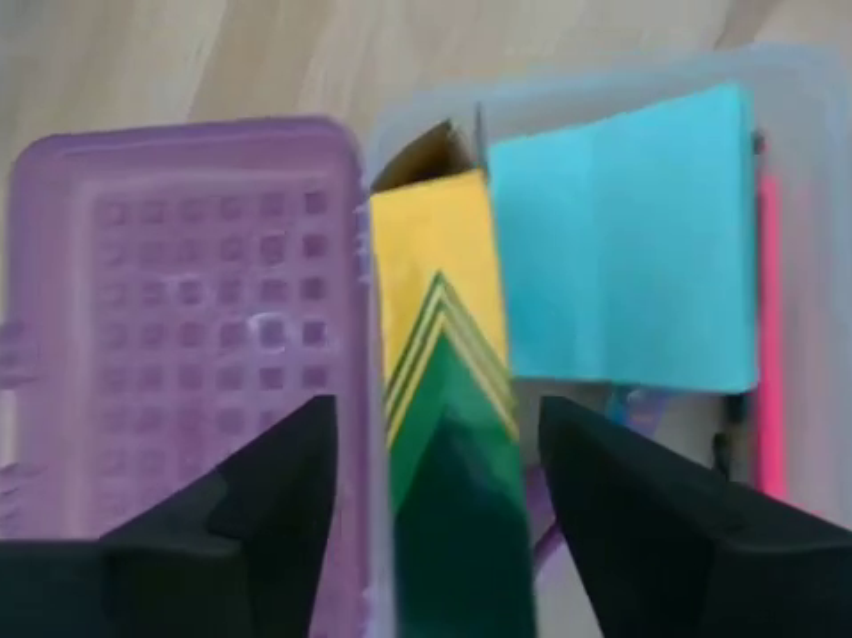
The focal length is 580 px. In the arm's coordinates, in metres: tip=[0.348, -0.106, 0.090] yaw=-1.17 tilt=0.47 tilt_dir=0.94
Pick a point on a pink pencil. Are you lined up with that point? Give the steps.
Pink pencil: pixel (771, 336)
Where the gripper would land: (489, 391)
Gap right in the image: about 0.086 m
Gap up in the image: about 0.018 m
Image right, in the arm's axes = (cos(yaw), sin(yaw)) = (cos(-1.17), sin(-1.17)) = (0.390, -0.921)
Image up, in the arm's axes = (-sin(yaw), cos(yaw)) = (0.921, 0.390)
Move = gap right * image right + gap up * image up = 0.086 * (0.390, -0.921) + 0.018 * (0.921, 0.390) = (0.050, -0.072) m
Target = tip + move = (0.348, -0.106) + (0.050, -0.072) = (0.398, -0.178) m
Distance to move = sqrt(0.050^2 + (-0.072)^2) = 0.088 m
Lined up (within 0.02 m)? 0.088 >= 0.02, so no
